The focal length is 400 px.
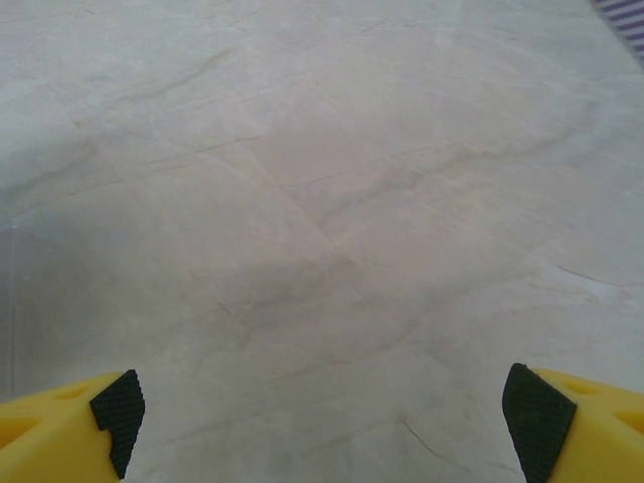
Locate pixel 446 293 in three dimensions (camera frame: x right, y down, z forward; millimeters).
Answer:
(54, 21, 166)

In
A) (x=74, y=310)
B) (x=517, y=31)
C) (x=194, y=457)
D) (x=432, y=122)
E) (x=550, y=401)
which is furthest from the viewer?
(x=517, y=31)

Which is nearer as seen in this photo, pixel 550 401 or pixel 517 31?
pixel 550 401

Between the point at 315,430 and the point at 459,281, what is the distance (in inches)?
3.31

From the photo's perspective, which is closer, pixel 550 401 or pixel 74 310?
pixel 550 401

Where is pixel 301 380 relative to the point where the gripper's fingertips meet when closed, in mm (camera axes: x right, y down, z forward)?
(-7, 17, 56)

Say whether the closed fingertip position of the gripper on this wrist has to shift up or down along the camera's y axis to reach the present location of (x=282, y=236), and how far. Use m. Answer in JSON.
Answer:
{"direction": "up", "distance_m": 0.038}

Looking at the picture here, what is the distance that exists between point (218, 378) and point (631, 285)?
6.97 inches

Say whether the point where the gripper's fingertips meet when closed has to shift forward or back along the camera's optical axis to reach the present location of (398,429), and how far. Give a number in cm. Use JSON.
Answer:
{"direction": "forward", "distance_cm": 4.9}

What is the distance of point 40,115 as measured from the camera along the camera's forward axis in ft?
0.674

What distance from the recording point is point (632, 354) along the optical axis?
0.156 m

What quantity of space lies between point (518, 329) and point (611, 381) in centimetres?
3.7

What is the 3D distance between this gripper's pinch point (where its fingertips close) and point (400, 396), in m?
0.065

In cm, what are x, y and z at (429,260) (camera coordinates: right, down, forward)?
(4.9, 0.7, 17.3)

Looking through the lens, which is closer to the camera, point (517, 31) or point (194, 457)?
point (194, 457)

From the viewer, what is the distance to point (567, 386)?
3.09 inches

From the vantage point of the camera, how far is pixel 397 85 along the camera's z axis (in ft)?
0.726

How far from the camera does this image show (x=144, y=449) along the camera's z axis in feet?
0.449

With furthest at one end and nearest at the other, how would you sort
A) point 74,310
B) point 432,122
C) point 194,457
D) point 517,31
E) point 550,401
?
point 517,31, point 432,122, point 74,310, point 194,457, point 550,401

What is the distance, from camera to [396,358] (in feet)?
0.502

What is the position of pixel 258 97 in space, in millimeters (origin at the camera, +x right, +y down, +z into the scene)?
(-32, -79, 215)

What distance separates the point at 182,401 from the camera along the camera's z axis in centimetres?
14.4

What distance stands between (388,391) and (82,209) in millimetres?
156

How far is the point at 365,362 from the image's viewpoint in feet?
0.499

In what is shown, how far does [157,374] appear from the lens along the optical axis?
0.486 feet

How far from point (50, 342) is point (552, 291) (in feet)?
0.674

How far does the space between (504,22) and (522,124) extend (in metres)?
0.087
